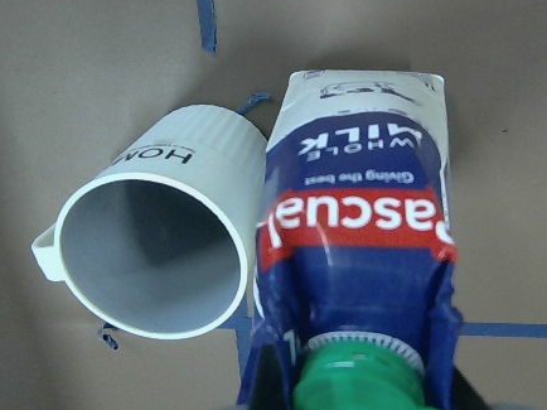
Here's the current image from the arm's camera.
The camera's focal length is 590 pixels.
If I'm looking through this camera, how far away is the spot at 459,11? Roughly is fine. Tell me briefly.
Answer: Approximately 0.27 meters.
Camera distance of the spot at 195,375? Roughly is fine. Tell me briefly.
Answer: 0.41 meters, roughly.
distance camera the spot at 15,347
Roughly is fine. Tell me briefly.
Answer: I'd estimate 0.42 meters.
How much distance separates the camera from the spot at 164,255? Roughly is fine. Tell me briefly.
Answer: 0.32 meters from the camera.
